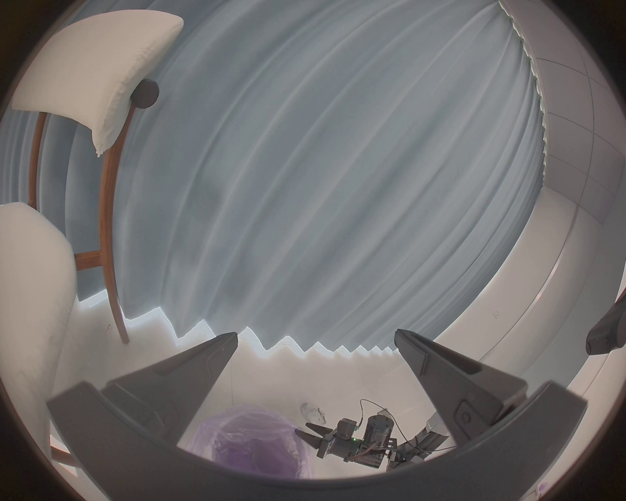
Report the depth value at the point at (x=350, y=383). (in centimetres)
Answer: 78.2 cm
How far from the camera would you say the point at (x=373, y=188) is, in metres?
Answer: 0.456 m
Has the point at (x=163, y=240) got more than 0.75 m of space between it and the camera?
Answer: nope
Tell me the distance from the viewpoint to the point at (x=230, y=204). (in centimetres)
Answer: 31.5 cm
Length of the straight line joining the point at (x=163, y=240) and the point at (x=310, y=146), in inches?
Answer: 18.1 in
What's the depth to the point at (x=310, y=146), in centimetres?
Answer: 35.8 cm
